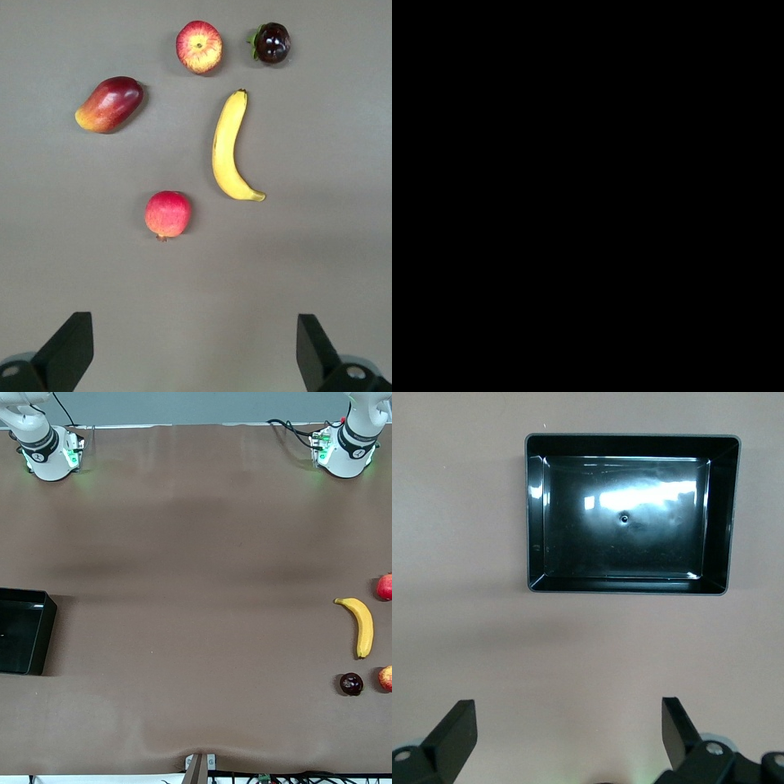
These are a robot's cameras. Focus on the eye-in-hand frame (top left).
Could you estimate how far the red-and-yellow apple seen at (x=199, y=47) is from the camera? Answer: 53.4 cm
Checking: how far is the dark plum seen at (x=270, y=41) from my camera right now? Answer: 53.4 cm
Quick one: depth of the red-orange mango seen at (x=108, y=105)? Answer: 56.9 cm
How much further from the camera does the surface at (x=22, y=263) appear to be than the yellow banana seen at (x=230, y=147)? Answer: 9.9 cm
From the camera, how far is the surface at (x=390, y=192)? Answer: 60.1 cm
